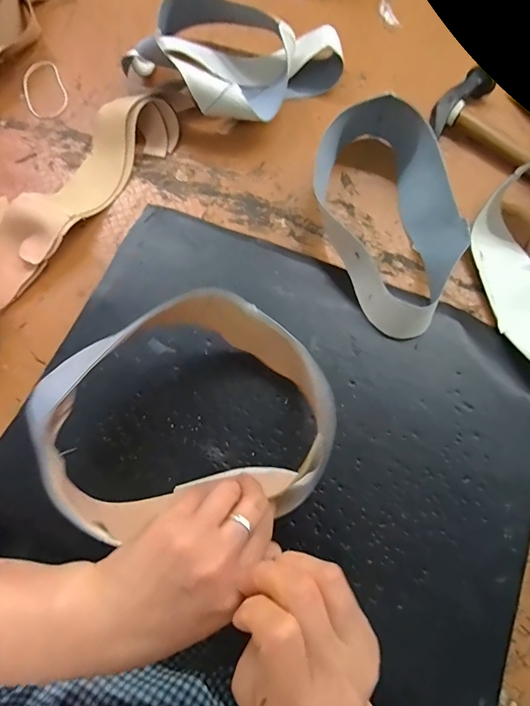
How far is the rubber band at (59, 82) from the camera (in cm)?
48.8
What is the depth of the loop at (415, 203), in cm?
40.7
